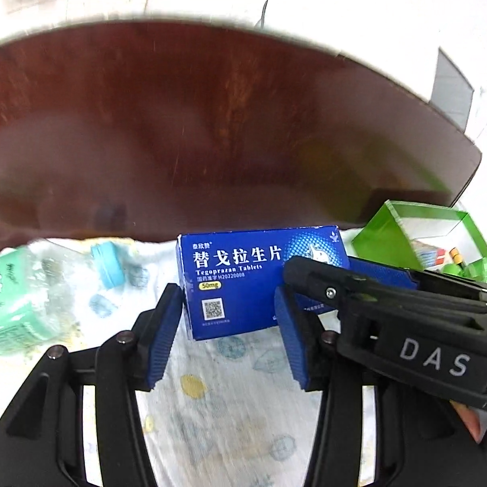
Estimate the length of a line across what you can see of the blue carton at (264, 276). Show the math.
True size: about 4.8 cm
Opposite edges: (259, 230), (270, 326)
Size in pixels = sqrt((270 - 259)^2 + (326 - 230)^2) = 97 px
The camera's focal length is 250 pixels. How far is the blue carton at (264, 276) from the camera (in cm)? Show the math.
Distance = focal length * true size / size in pixels = 250 * 4.8 / 97 = 12.4 cm
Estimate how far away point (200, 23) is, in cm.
6.7
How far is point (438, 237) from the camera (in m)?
0.257
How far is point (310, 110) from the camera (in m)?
0.106
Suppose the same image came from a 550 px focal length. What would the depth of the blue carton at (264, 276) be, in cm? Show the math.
Distance = focal length * true size / size in pixels = 550 * 4.8 / 97 = 27.2 cm
